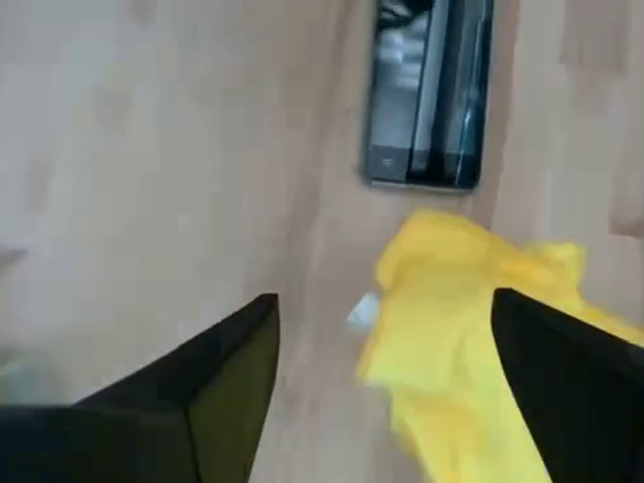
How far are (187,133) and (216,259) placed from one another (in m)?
0.081

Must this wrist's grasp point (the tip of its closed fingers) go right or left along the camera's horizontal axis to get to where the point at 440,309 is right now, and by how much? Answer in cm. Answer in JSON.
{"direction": "right", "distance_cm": 4.3}

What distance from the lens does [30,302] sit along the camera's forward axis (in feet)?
0.899

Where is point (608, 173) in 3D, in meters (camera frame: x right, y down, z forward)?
(0.181, -0.043, 0.262)

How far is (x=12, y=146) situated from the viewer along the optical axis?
0.280m

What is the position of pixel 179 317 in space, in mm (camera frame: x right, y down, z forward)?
(-86, 46, 270)

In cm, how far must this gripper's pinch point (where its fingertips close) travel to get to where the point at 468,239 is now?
13.7

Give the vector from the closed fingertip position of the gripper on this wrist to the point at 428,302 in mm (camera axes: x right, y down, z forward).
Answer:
(37, 12, 112)

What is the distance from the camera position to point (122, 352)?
270 millimetres

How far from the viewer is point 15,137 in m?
0.280

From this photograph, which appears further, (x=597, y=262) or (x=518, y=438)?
(x=597, y=262)

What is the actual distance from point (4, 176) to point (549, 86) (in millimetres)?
346

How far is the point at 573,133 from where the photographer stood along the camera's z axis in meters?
0.265

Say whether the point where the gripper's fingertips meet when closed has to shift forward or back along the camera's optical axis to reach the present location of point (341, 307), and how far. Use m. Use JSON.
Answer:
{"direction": "forward", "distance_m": 0.157}

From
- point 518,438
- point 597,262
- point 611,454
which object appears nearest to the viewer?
point 611,454

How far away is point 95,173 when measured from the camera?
27.7cm

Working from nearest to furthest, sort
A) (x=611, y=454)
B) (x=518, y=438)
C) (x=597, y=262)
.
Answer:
1. (x=611, y=454)
2. (x=518, y=438)
3. (x=597, y=262)

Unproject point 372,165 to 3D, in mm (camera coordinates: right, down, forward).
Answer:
(31, -46, 266)

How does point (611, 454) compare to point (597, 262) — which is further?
point (597, 262)

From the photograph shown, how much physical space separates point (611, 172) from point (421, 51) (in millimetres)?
142

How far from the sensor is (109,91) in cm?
28.0

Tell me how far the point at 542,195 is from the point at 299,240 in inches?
6.08

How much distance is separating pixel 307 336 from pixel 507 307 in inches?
7.20

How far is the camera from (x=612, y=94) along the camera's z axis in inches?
10.44

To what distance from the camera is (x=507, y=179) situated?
0.265m

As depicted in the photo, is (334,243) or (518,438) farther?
(334,243)
